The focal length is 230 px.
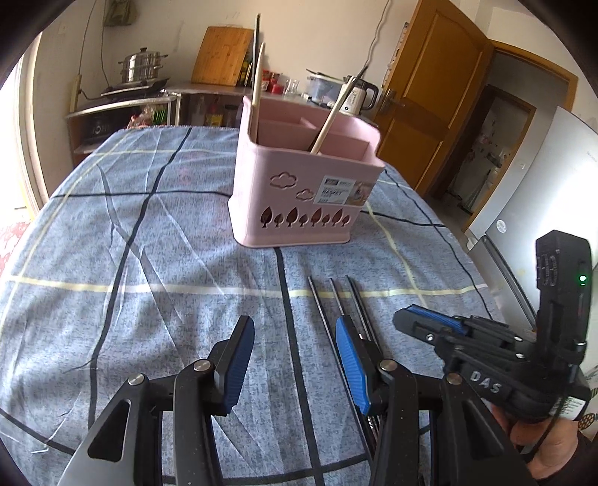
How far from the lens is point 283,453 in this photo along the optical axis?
11.8 cm

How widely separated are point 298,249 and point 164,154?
0.306 metres

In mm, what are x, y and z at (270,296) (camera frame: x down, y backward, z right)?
(31, -205, -24)

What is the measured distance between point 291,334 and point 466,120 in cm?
203.6

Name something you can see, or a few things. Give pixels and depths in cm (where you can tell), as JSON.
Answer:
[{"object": "white fridge", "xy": [523, 209]}, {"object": "wooden door", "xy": [430, 94], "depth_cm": 103.0}, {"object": "pink utensil basket", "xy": [307, 180], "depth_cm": 20.3}, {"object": "blue checked tablecloth", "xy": [150, 239], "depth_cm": 20.6}, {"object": "steel pot", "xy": [144, 67]}, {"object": "cutting board", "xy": [222, 56]}]

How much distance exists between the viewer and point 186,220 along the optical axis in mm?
239

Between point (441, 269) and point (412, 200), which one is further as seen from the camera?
point (412, 200)

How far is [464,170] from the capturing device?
99.71 inches

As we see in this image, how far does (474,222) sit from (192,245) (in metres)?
3.071

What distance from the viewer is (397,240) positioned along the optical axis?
322mm

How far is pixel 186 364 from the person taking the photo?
0.470ft

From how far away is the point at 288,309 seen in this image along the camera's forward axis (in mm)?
201

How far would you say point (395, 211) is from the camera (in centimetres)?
39.2

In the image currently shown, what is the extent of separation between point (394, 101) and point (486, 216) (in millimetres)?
1947

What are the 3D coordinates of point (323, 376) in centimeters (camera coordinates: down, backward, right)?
(9.2, -16.7, 2.1)

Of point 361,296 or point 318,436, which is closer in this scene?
point 318,436

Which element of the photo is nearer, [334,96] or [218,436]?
[218,436]

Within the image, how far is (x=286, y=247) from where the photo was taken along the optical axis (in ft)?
0.833
